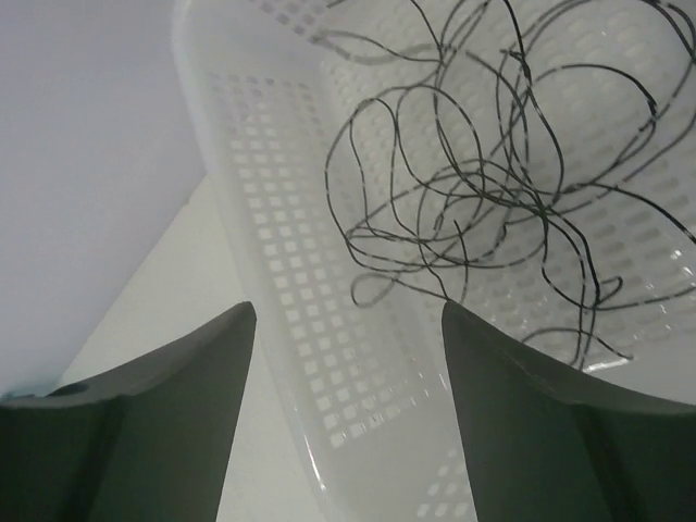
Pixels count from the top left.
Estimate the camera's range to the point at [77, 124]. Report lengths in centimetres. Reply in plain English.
The point at [77, 124] sits about 31.9cm away.
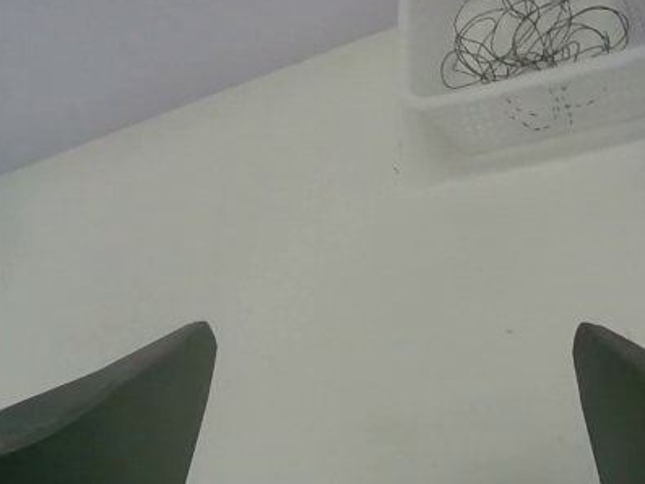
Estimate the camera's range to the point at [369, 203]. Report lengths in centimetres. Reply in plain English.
The point at [369, 203] sits about 67.0cm away.
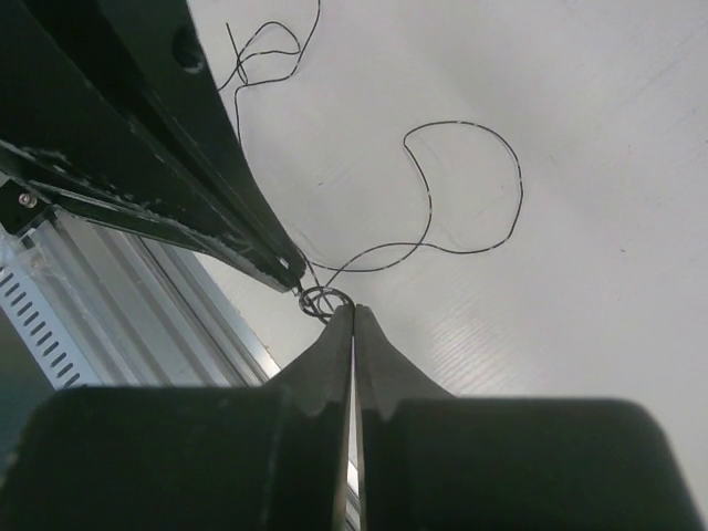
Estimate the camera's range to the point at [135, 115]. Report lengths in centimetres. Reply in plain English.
The point at [135, 115] sits about 9.0cm away.
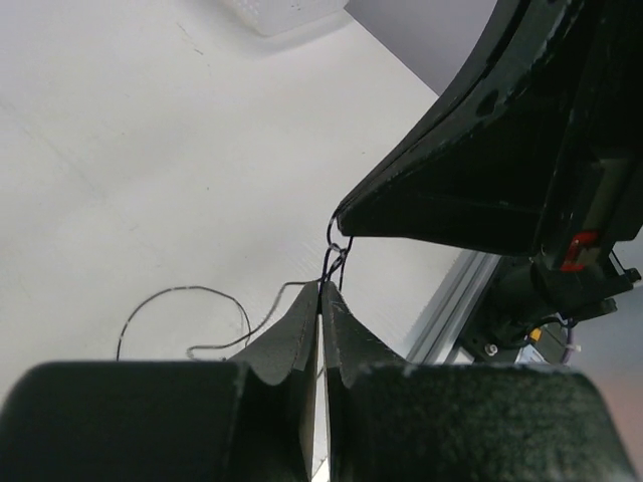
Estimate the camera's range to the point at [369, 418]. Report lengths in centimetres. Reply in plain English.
The point at [369, 418] sits about 3.2cm away.
